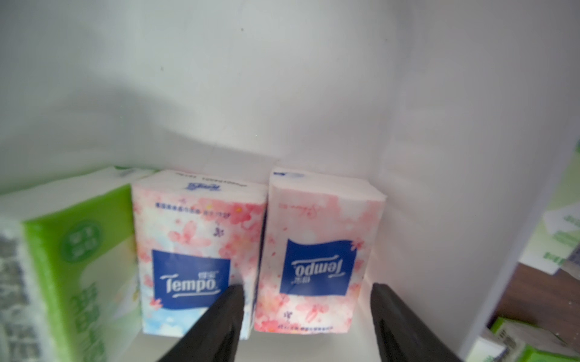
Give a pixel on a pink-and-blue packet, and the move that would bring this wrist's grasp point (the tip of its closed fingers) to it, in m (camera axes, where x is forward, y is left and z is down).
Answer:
(194, 250), offset (-0.012, 0.046, -0.025)

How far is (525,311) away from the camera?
158mm

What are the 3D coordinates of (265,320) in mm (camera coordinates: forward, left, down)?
(95, 14, 60)

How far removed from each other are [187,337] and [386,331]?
73 millimetres

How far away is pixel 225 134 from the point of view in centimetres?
10.4

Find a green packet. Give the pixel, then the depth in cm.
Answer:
(78,250), 6.4 cm

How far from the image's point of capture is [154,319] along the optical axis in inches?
3.74

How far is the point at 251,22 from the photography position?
3.61 inches

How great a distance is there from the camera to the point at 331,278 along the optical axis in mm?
93

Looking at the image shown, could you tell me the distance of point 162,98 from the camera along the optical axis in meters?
0.096

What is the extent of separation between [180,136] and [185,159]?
11 mm

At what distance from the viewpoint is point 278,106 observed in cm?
10.3

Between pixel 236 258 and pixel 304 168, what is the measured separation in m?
0.055

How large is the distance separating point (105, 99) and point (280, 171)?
3.36 inches

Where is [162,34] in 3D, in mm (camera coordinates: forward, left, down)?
(89, 59, -61)

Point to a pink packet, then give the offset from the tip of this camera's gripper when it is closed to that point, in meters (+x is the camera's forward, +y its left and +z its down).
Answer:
(316, 259), offset (-0.006, -0.004, -0.020)

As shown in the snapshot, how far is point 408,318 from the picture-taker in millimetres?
70
